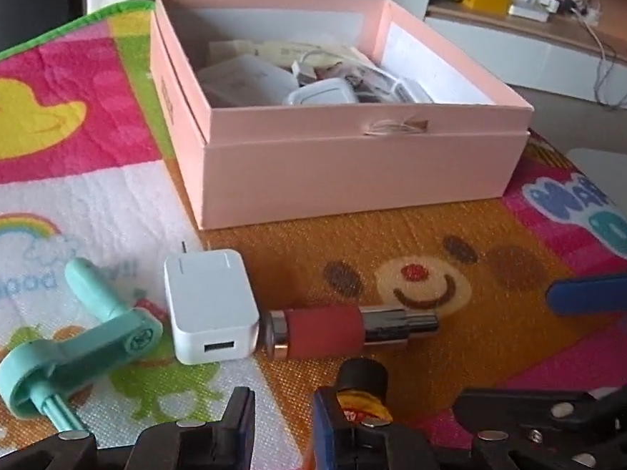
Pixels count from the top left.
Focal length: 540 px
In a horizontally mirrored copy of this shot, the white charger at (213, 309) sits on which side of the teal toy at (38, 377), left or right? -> Left.
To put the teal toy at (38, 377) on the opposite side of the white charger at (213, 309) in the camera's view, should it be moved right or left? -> Right.
